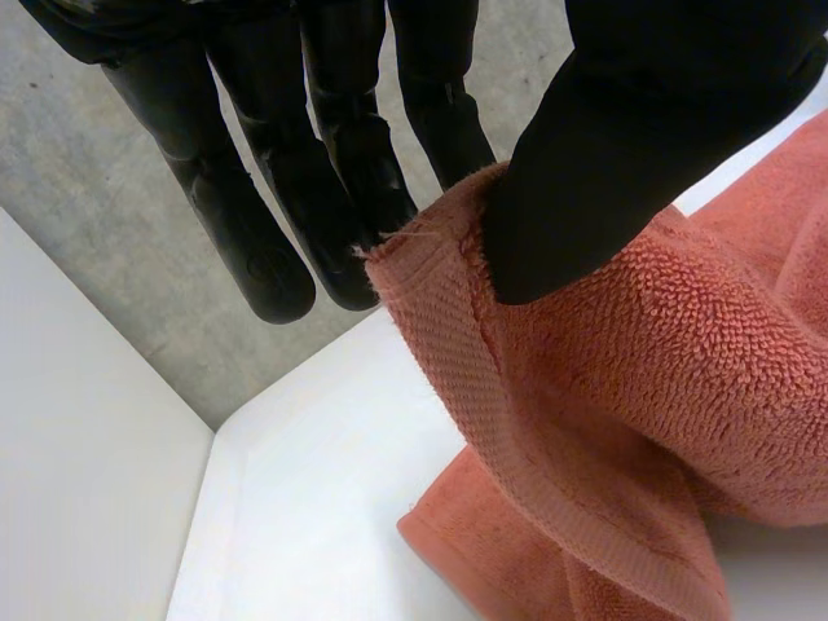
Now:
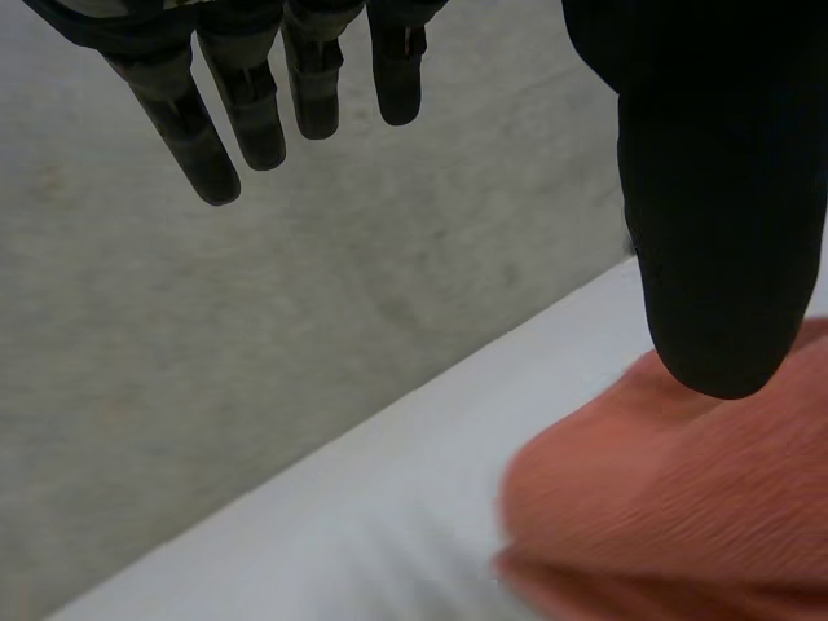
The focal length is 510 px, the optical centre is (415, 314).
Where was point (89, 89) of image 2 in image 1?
out of view
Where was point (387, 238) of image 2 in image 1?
[493, 67]
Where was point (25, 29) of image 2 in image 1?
out of view
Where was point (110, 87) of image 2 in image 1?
out of view
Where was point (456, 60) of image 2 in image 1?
out of view
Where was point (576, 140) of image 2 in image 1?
out of view
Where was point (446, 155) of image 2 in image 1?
out of view
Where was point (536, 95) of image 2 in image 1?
out of view
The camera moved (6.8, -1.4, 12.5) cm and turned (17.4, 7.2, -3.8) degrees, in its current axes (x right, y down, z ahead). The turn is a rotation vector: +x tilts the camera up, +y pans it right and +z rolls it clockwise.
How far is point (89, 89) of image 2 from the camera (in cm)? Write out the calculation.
Match in image 1: out of view, so can't triangulate
Depth ~ 55.4 cm
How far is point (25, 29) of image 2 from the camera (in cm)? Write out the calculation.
Match in image 1: out of view, so can't triangulate
Depth ~ 53.3 cm
